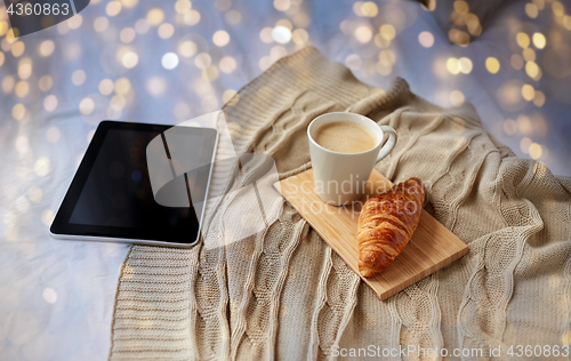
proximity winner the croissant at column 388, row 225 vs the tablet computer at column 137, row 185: croissant
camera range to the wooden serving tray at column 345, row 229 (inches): 28.1
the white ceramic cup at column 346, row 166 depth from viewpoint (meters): 0.690
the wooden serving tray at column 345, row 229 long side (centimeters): 23.4
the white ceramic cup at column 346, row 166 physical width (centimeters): 9.2
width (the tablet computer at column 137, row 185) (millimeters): 189
